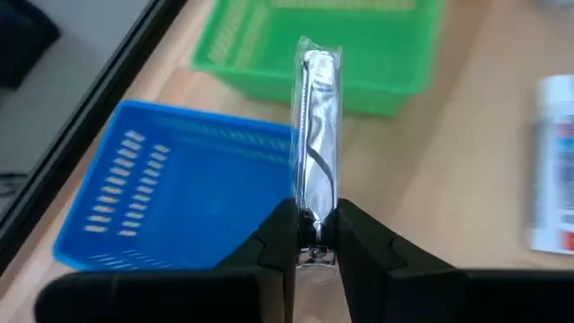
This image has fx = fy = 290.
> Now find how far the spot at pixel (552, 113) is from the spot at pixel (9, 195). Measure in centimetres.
197.9 cm
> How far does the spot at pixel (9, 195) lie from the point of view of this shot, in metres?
1.413 m
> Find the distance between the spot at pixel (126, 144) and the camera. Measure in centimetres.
20.5 cm
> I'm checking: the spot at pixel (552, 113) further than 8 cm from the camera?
yes
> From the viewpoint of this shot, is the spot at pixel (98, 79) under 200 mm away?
no
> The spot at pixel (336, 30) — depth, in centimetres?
24.1 cm
